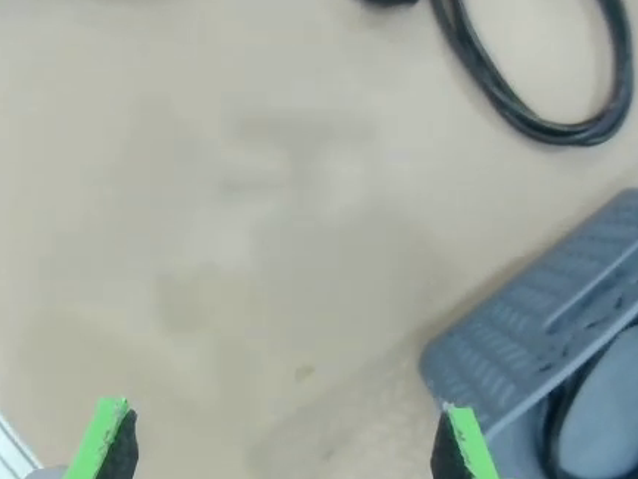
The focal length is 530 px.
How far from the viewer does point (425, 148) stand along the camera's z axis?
30.7cm

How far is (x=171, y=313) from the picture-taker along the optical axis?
305 mm

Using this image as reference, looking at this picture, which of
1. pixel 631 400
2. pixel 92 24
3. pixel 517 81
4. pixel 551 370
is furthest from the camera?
pixel 631 400

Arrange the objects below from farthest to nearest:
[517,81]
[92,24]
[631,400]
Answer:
[631,400]
[517,81]
[92,24]

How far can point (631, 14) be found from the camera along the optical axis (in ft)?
1.01

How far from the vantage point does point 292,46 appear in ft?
0.97

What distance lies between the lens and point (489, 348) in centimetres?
26.0

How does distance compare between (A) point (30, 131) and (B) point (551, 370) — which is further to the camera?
(A) point (30, 131)

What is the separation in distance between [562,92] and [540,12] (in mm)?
53

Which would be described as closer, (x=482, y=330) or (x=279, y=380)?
(x=482, y=330)

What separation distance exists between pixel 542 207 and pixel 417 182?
8.4 cm

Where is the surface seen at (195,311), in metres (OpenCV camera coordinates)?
(-0.072, 0.042, 0.306)

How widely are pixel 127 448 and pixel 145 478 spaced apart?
0.763ft

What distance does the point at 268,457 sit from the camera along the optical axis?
0.32 m

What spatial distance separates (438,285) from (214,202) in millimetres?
140

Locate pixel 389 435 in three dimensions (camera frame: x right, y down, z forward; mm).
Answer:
(46, 124, 324)

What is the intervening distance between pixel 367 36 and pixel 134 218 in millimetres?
172

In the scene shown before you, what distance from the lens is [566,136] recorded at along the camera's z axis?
0.30 meters

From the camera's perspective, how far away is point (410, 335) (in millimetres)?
318

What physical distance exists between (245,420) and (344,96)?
203 millimetres

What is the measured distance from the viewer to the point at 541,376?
20.3cm

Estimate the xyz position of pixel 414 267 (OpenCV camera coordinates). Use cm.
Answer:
(5.7, 1.6, 31.3)

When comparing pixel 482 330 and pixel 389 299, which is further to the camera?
pixel 389 299
